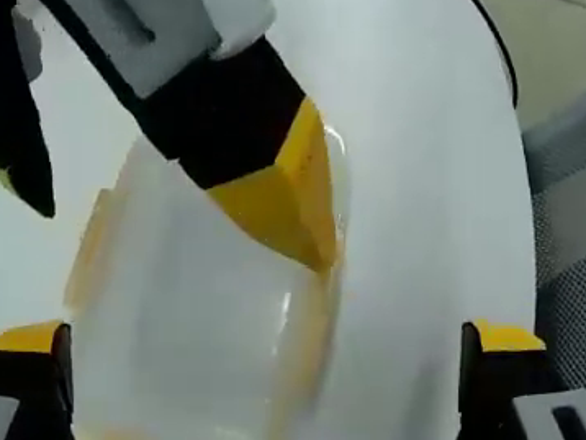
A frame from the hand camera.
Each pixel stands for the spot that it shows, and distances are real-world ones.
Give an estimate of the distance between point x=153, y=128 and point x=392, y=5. Roughly 30.3cm in a straight line.
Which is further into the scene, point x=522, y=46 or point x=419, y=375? Point x=522, y=46 lies farther out.
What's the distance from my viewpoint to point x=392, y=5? It's about 27.0cm away.
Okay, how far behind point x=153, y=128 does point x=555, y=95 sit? Around 105.3cm deeper.
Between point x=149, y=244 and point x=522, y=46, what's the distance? ~172.0cm
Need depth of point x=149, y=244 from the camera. 22.3cm.
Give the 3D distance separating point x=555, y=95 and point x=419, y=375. Best guess: 154.0cm.
